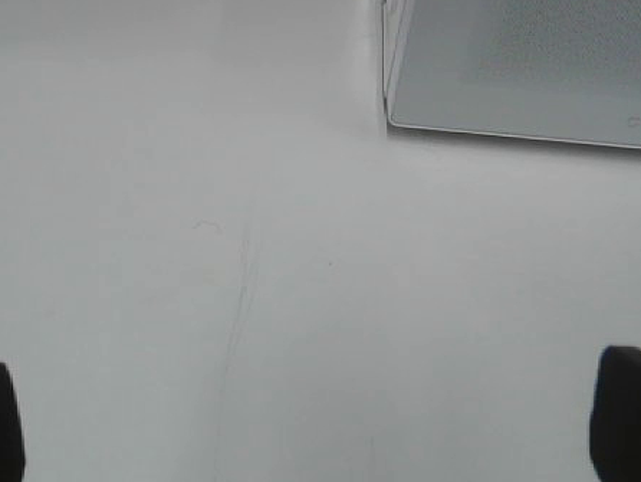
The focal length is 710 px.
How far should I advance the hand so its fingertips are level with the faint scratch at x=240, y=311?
Roughly 28.2 centimeters ahead of the tips.

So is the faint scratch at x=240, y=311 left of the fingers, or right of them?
Hmm, left.

